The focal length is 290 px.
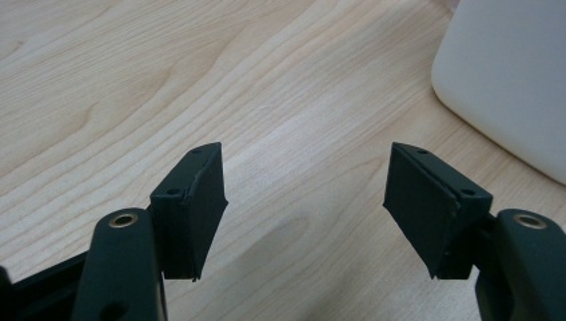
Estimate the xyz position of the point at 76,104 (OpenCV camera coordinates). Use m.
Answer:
(-0.121, -0.033, 0.168)

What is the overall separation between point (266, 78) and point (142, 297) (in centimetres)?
14.7

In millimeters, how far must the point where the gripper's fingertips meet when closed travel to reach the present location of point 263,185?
33

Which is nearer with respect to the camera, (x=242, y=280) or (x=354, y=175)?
(x=242, y=280)

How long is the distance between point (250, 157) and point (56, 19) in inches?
7.88

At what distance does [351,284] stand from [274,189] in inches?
2.03

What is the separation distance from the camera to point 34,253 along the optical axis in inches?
4.81

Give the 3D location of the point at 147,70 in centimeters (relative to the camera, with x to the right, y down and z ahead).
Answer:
(-8.6, -5.7, 18.3)

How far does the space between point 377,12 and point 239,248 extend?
189 millimetres

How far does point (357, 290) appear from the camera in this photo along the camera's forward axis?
111 millimetres

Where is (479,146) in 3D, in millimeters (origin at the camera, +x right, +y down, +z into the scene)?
(99, -7, 144)

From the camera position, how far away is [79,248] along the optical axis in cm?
12.3

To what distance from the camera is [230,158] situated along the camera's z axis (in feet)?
0.475

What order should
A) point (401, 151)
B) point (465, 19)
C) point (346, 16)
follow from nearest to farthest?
1. point (401, 151)
2. point (465, 19)
3. point (346, 16)

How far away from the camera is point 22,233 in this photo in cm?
12.7

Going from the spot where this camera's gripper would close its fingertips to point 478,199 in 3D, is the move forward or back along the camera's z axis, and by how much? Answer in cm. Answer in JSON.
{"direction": "back", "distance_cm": 4.3}

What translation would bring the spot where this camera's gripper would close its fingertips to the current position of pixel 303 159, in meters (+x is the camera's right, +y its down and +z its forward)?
(0.000, -0.002, 0.031)

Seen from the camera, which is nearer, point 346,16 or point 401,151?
point 401,151

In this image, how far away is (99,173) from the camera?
142 mm

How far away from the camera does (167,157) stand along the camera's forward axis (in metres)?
0.146

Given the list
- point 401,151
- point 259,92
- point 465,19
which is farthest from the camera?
point 259,92

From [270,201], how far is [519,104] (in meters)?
0.117

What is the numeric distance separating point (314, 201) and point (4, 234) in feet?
0.451

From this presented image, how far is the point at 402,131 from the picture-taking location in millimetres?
150

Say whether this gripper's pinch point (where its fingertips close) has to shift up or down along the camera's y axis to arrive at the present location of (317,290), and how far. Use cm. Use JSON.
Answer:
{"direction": "down", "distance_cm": 4.8}

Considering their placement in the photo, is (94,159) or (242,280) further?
(94,159)

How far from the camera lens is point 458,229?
7.2 centimetres
